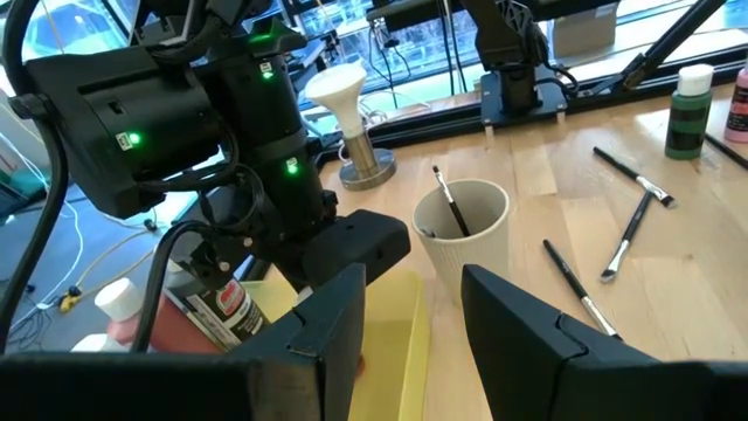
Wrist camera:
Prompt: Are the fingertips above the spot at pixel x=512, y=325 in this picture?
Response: Yes

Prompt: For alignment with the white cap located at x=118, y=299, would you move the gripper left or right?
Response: Left

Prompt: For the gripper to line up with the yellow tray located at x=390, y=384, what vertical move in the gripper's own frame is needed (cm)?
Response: Down 20.2 cm

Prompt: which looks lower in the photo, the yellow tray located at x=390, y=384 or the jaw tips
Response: The yellow tray located at x=390, y=384

